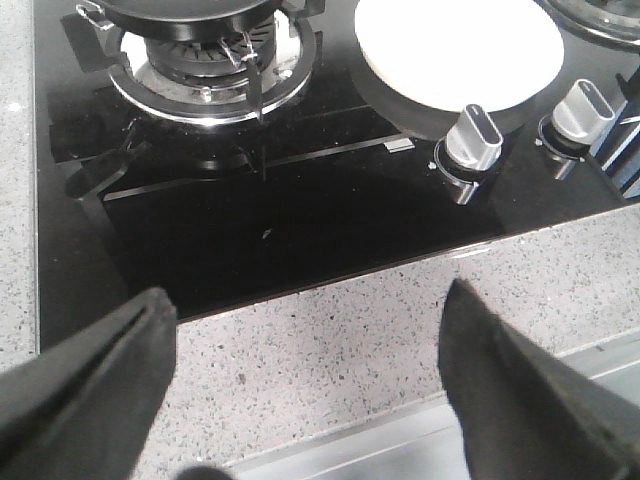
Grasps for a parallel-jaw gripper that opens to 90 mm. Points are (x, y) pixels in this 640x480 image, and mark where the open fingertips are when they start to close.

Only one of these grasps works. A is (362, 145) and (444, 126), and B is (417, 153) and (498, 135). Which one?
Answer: B

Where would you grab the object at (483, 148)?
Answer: [[442, 117], [488, 190]]

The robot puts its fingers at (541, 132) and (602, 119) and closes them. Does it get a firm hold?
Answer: Yes

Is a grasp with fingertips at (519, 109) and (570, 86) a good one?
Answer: No

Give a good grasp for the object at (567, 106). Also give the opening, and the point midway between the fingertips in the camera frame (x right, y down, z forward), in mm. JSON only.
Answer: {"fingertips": [[548, 93], [599, 163]], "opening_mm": 76, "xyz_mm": [200, -72, 393]}

